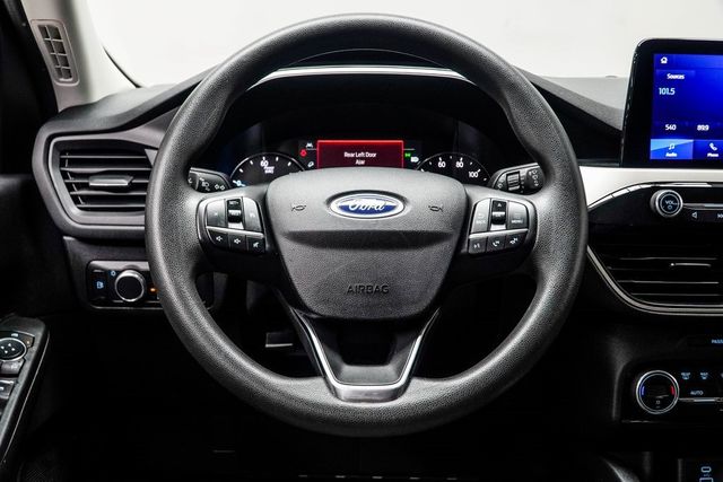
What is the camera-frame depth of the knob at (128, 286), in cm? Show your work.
Edges: (130, 269), (130, 303)
Physical size parallel to the image plane ~ 3.5 cm
Apparent size = 303 - 269 = 34 px
Focal length ~ 780 px
Distance = focal length * physical size / apparent size = 780 * 3.5 / 34 = 80.3 cm
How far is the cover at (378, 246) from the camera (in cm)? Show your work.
Edges: (266, 209), (467, 209)
Physical size parallel to the image plane ~ 17.3 cm
Apparent size = 467 - 266 = 201 px
Distance = focal length * physical size / apparent size = 780 * 17.3 / 201 = 67.1 cm
